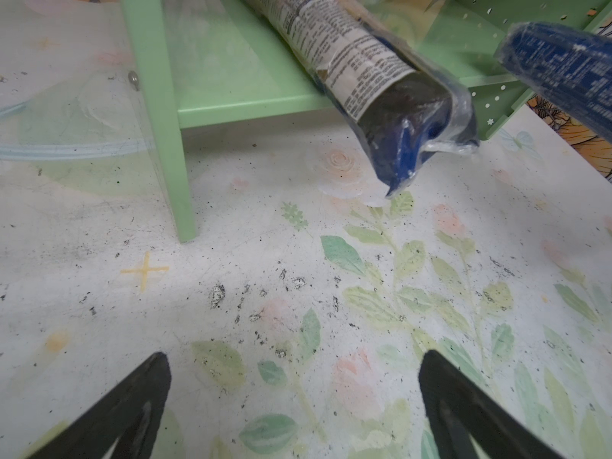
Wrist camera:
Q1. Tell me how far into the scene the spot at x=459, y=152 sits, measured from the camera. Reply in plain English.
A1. 5.9 inches from the camera.

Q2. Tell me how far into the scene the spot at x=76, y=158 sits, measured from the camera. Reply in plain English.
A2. 9.2 inches from the camera.

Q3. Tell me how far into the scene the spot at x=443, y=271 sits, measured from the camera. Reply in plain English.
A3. 11.2 inches from the camera.

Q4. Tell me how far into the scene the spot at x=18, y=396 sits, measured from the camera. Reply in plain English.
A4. 5.8 inches from the camera.

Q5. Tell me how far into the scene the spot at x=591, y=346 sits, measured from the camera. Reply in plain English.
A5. 11.3 inches from the camera.

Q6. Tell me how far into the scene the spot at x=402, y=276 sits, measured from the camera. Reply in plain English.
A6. 10.5 inches from the camera.

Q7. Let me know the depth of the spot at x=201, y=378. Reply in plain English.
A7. The spot at x=201, y=378 sits about 7.0 inches away.

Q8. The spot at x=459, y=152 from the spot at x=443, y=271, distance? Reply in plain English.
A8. ~6.7 inches

